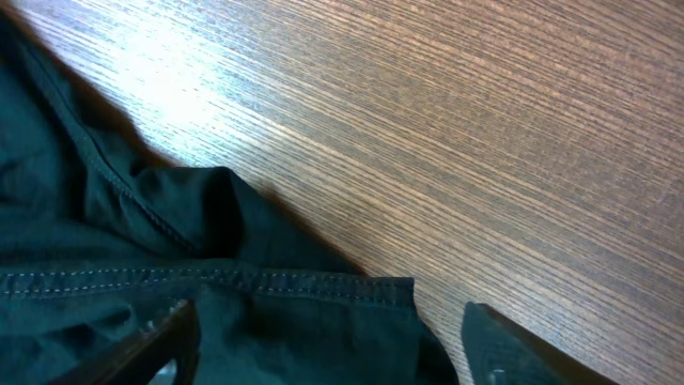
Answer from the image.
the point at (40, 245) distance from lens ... 0.13 meters
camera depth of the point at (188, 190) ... 0.14 meters
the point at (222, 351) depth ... 0.12 meters
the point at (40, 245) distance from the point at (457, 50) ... 0.20 meters
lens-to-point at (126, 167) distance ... 0.15 meters
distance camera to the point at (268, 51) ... 0.18 meters
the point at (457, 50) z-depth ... 0.16 meters
